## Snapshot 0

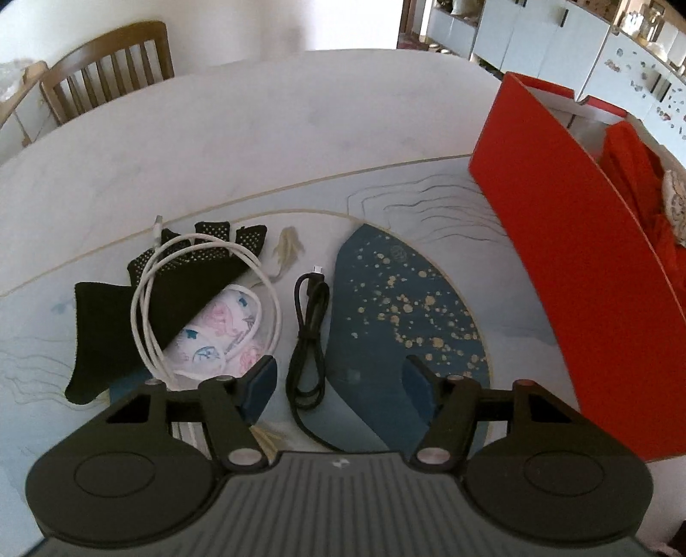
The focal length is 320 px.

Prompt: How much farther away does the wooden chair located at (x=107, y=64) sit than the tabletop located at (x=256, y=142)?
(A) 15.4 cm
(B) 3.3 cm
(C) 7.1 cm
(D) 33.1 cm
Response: (D)

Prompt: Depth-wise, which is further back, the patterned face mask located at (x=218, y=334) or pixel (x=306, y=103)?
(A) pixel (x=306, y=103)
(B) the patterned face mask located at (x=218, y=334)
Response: (A)

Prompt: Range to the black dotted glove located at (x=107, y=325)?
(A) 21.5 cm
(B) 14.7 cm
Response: (B)

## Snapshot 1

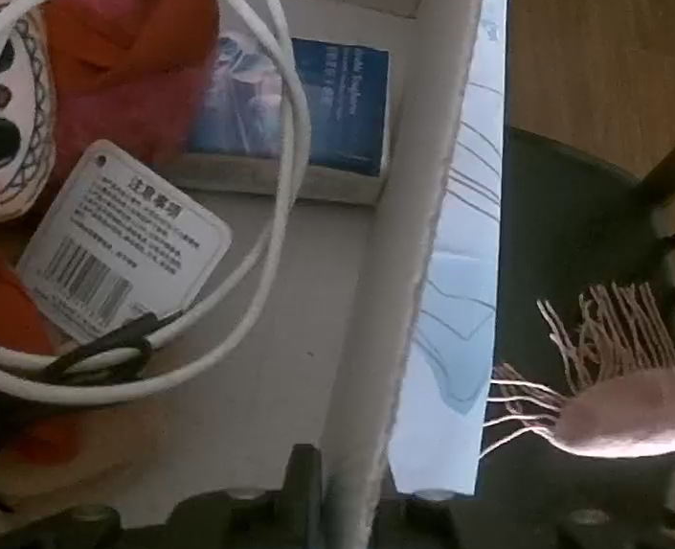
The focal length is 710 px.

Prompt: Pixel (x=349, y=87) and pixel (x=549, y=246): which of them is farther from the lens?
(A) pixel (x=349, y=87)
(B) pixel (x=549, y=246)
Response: (B)

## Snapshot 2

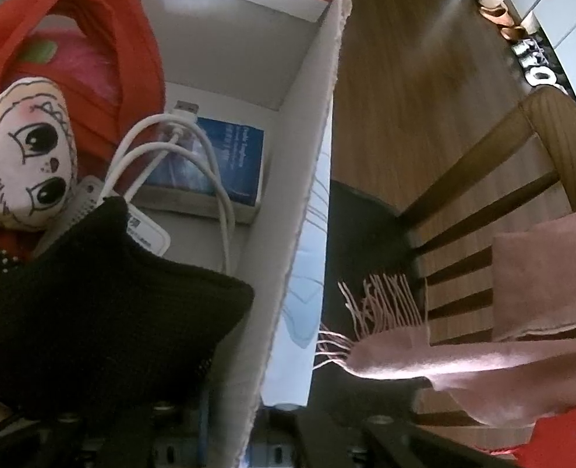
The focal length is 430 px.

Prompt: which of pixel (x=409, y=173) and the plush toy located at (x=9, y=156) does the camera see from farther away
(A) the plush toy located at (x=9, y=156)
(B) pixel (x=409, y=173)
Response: (B)

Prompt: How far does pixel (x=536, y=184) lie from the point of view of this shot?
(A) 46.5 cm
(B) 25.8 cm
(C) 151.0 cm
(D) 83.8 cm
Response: (A)

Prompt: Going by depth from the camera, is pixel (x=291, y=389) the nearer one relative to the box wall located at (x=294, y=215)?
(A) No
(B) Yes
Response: (A)

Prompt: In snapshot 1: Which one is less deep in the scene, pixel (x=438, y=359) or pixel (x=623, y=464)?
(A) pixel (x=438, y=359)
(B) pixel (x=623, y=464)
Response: (A)

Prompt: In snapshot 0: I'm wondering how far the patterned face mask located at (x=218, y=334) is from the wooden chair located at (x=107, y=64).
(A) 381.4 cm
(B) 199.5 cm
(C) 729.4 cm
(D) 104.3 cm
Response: (D)

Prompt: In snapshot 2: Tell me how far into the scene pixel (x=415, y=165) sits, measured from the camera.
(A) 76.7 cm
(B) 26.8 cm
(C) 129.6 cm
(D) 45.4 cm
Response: (C)

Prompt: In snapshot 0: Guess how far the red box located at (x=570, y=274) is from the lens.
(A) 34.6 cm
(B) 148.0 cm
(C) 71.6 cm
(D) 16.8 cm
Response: (D)

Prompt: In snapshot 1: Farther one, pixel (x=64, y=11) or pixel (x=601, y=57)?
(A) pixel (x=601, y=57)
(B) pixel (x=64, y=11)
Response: (A)

